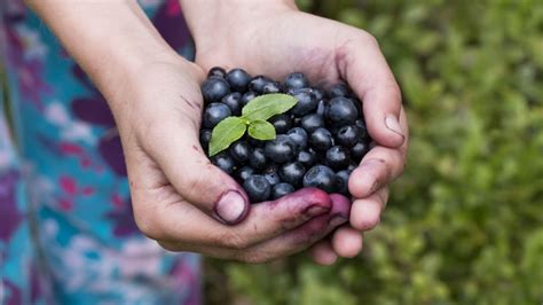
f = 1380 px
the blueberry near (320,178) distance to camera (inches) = 24.6
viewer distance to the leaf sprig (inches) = 25.4
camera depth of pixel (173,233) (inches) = 25.1
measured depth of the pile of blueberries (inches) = 25.5
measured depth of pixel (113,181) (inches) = 31.7
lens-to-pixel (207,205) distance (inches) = 24.2
